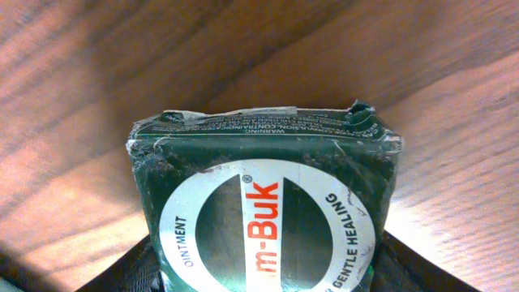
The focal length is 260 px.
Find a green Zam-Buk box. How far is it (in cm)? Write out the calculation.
Pixel: (265, 181)
Edge pixels: (143, 205), (390, 195)
Size in the image = sqrt((390 - 143)**2 + (205 - 195)**2) = 247 px
Real size ~ 6.3 cm
Depth = focal length * real size / size in the image = 260 * 6.3 / 247 = 6.6 cm
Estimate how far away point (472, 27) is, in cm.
6.6
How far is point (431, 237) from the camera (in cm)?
9.7
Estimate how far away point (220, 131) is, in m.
0.06
